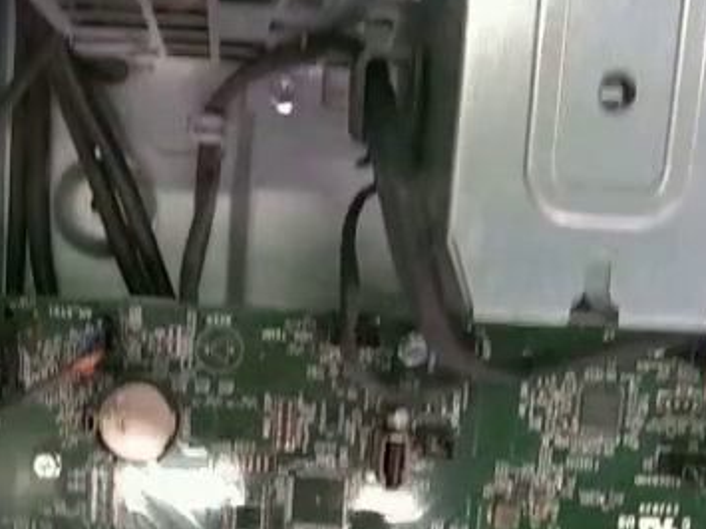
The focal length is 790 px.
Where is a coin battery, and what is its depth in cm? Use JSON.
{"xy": [138, 418], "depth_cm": 20.4}
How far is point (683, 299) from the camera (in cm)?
12.5
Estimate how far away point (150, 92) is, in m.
0.215
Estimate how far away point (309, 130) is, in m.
0.215
